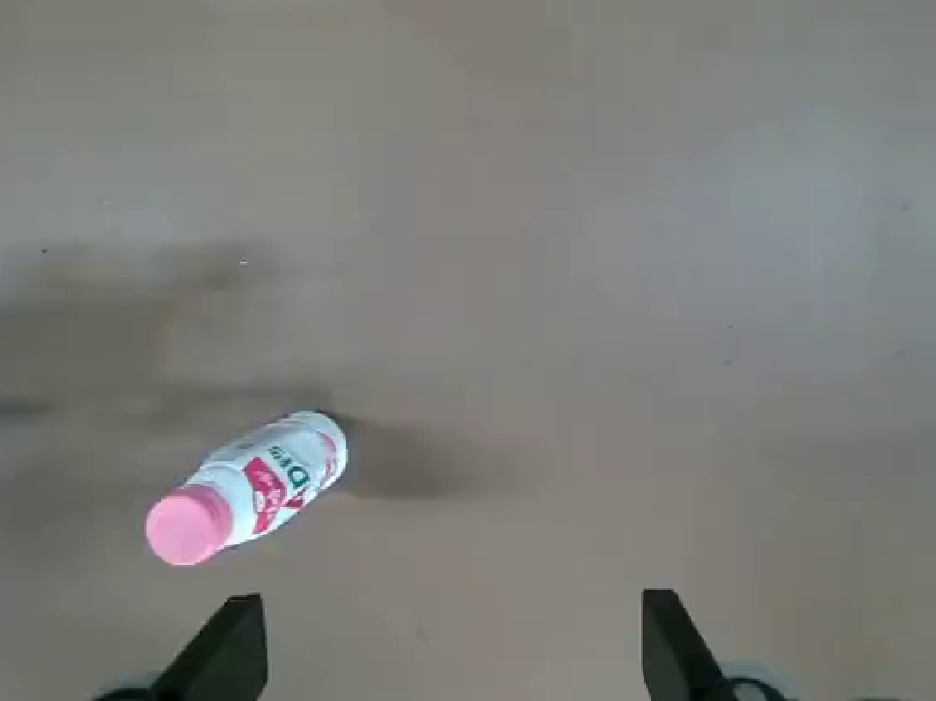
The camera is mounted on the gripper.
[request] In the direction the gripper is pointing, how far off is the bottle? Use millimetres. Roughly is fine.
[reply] about 221 mm
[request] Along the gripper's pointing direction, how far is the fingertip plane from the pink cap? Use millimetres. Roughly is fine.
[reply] about 176 mm
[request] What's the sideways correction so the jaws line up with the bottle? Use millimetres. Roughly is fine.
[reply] left: 135 mm
